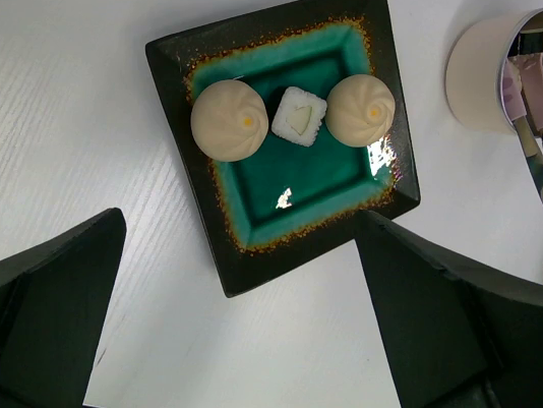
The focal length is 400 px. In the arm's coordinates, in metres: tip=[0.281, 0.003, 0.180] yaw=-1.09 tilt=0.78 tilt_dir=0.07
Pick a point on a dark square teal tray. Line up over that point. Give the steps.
Dark square teal tray: pixel (311, 42)
Where the gripper would land: (162, 157)
Error right in the image ~ 0.118 m
Error up in the image ~ 0.091 m
Image right, in the arm's axes = (cos(yaw), sin(yaw)) = (cos(-1.09), sin(-1.09)) = (0.462, -0.887)
Image up, in the arm's axes = (-sin(yaw), cos(yaw)) = (0.887, 0.462)
Move = error right * image right + error up * image up = 0.118 * (0.462, -0.887) + 0.091 * (0.887, 0.462) = (0.135, -0.063) m
Target = tip + move = (0.281, 0.003) + (0.135, -0.063) = (0.416, -0.060) m
Distance to move = sqrt(0.135**2 + (-0.063)**2) = 0.149 m
Lined up before moving (within 0.02 m)? 0.149 >= 0.02, so no
